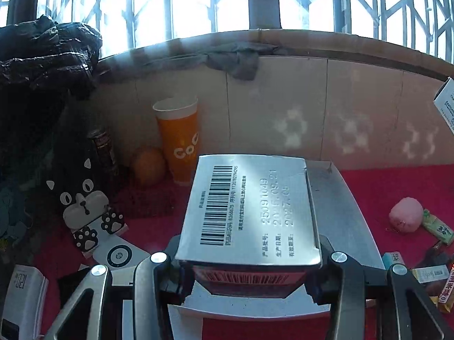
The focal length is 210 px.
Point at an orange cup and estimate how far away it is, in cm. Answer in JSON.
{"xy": [179, 143], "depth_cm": 36.8}
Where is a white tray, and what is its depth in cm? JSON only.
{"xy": [350, 203], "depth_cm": 32.1}
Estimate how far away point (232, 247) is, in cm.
6.6
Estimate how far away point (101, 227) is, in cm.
26.7
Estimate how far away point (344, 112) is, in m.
0.411
